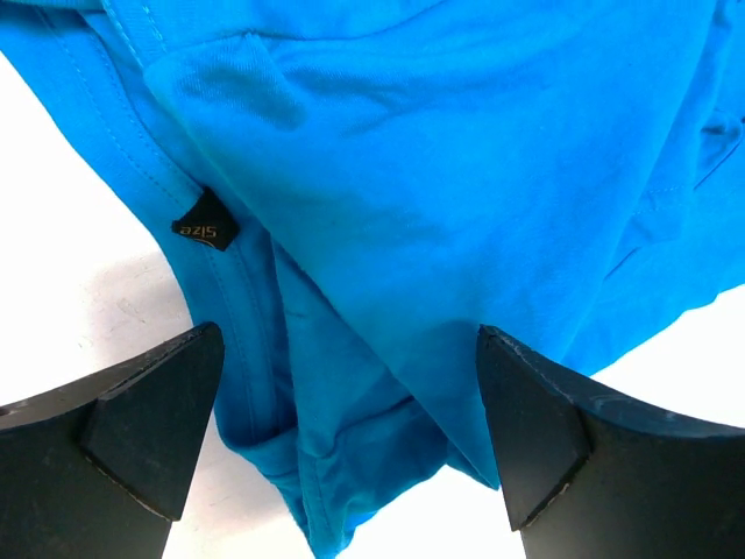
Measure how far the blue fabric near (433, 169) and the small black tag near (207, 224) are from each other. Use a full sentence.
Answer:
As the crow flies, the blue fabric near (433, 169) to the small black tag near (207, 224) is 6.9 centimeters.
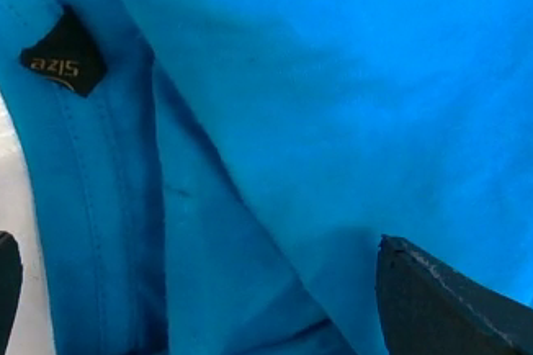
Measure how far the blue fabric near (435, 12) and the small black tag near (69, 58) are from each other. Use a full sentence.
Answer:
As the crow flies, the blue fabric near (435, 12) to the small black tag near (69, 58) is 8.5 centimeters.
